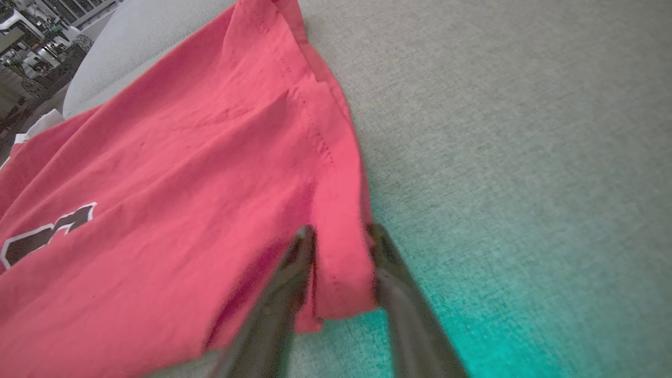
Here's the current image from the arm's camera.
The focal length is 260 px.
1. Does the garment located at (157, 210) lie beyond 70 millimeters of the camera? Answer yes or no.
yes
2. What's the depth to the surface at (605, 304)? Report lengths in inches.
3.0 inches
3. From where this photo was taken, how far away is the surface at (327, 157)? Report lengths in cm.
13.5 centimeters
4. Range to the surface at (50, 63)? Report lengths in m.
1.956 meters
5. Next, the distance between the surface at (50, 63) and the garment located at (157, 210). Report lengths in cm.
309.2 centimeters
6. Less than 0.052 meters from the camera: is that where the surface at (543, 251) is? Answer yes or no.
no
